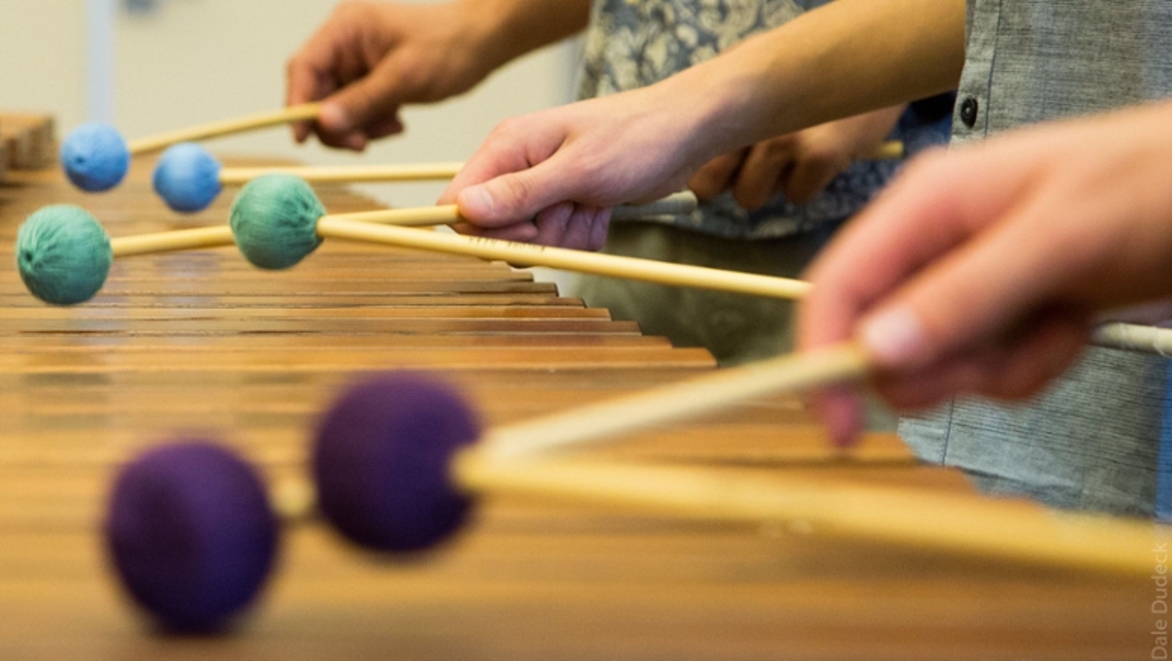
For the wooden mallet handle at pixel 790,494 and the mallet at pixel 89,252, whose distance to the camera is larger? The mallet
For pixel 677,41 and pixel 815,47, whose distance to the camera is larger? Pixel 677,41
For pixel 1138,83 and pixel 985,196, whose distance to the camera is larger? Pixel 1138,83
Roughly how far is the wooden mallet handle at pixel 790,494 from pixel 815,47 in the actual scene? 449 mm
